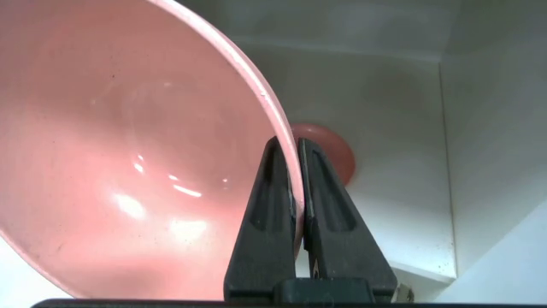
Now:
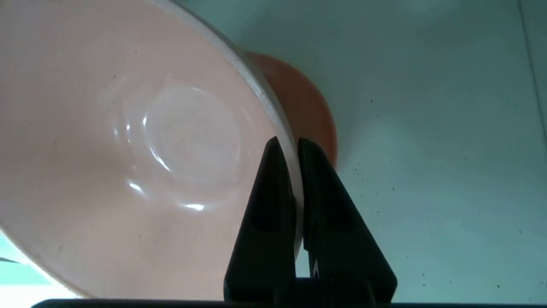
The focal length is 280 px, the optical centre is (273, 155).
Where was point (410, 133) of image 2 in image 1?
[390, 168]
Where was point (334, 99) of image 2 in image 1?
[355, 151]
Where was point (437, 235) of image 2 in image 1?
[398, 208]
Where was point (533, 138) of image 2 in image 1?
[444, 176]
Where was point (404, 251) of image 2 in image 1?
[383, 212]
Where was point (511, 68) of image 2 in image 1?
[439, 148]
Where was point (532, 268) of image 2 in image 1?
[437, 222]
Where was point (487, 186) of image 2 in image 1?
[423, 193]
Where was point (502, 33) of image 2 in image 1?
[437, 134]
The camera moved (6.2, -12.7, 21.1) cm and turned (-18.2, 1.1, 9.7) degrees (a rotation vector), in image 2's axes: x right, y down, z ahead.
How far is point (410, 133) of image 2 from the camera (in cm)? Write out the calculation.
In image 1: (390, 168)
Lens distortion: small
Without the rotation = (390, 168) rotated by (18.2, -1.1, -9.7) degrees = (382, 57)
Shift in y = 57 - 133 = -76 px
Pixels from centre = 57 - 155 = -98 px
Depth = (focal length × move down - pixels from centre × move ahead) / shift = (280 × (-12.7) - (-98) × 21.1) / (-76) = (-3556 - (-2067.8)) / (-76) = -1488.2 / (-76) = 19.6 cm
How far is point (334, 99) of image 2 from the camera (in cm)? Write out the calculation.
In image 1: (355, 151)
Lens distortion: small
Without the rotation = (355, 151) rotated by (18.2, -1.1, -9.7) degrees = (345, 45)
Shift in y = 45 - 99 = -54 px
Pixels from centre = 45 - 155 = -110 px
Depth = (focal length × move down - pixels from centre × move ahead) / shift = (280 × (-12.7) - (-110) × 21.1) / (-54) = (-3556 - (-2321)) / (-54) = -1235 / (-54) = 22.9 cm
